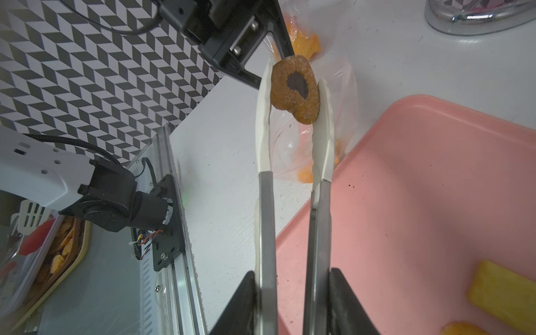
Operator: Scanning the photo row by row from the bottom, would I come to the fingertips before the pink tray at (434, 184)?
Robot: Yes.
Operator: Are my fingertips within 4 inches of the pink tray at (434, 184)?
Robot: No.
